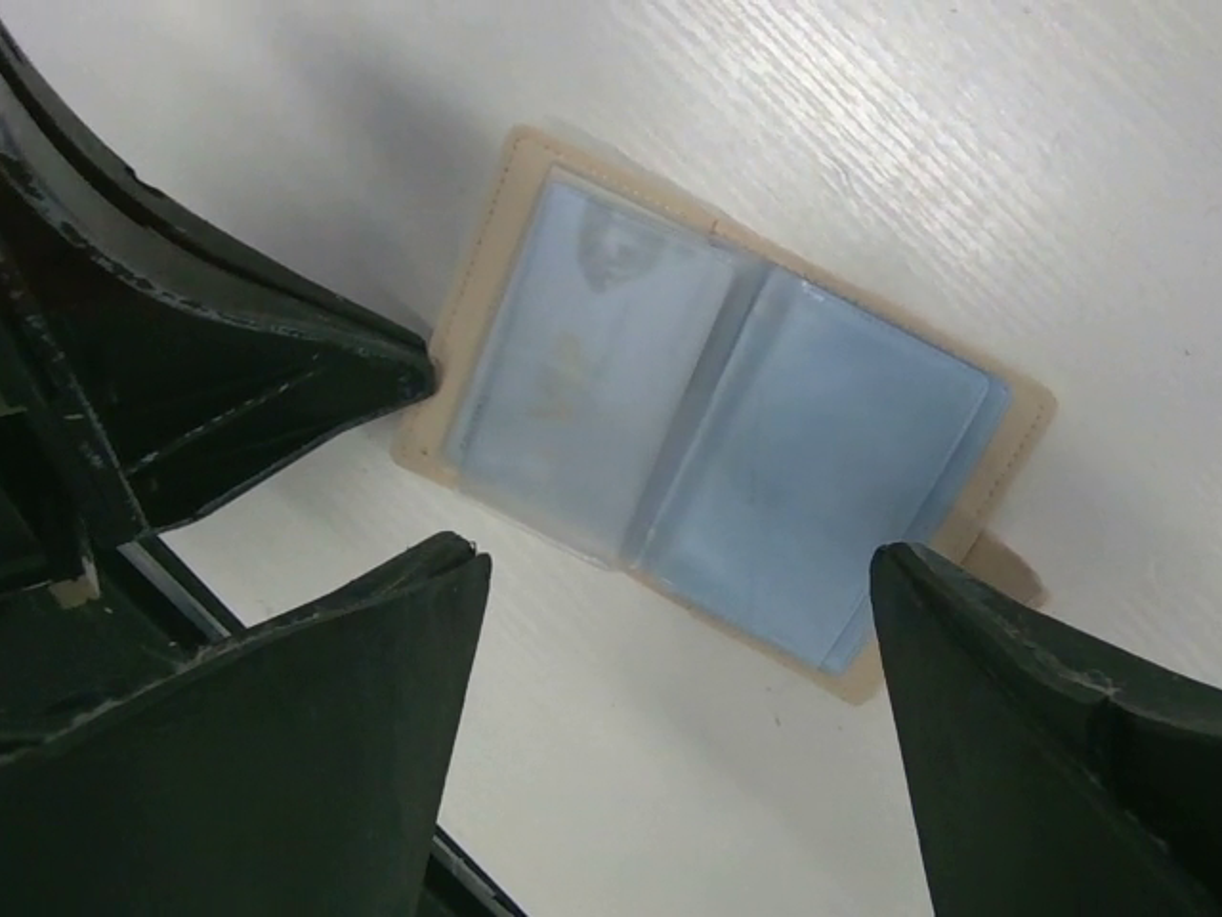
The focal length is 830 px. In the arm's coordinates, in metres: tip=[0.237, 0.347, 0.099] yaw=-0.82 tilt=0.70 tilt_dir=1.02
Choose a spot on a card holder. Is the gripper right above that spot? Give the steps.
Card holder: at (697, 411)
Spot straight below the gripper: (747, 457)
Error right in the picture ≈ -0.015 m
Error up in the picture ≈ 0.012 m
Picture right, in the arm's axes = (cos(yaw), sin(yaw)) = (cos(-0.82), sin(-0.82)) = (0.682, -0.731)
Picture up, in the arm's axes = (-sin(yaw), cos(yaw)) = (0.731, 0.682)
Move = error right × picture right + error up × picture up = -0.015 × (0.682, -0.731) + 0.012 × (0.731, 0.682) = (-0.001, 0.019) m
Goal = tip + move = (0.237, 0.347) + (-0.001, 0.019) = (0.236, 0.366) m
Distance to move = √((-0.001)² + 0.019²) = 0.019 m
Lined up (within 0.02 m)? 0.019 < 0.02, so yes
